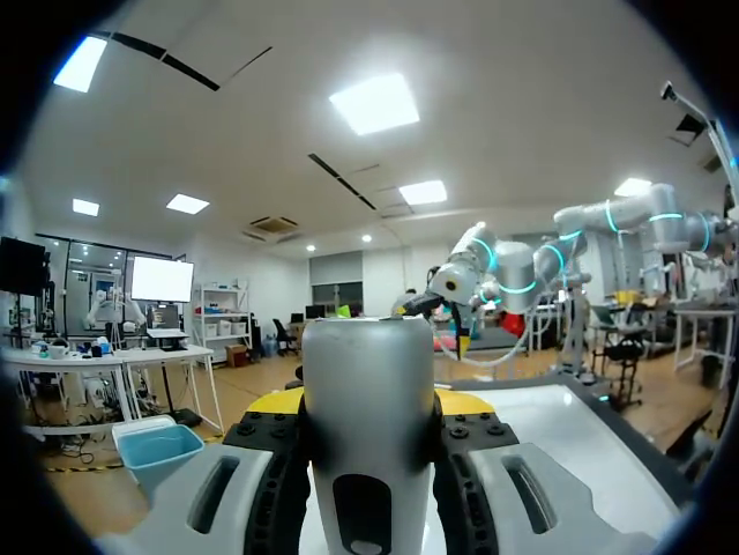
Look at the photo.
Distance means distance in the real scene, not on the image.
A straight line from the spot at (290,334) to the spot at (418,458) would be 5.97 m long.
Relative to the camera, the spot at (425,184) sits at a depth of 3.00 m.
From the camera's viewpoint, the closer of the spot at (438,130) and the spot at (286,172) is the spot at (438,130).
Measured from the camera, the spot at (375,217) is 4.06 m away.
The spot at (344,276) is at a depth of 5.91 m.
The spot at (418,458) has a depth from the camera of 0.07 m.
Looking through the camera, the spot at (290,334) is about 5.57 m away.
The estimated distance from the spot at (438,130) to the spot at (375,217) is 2.23 m.
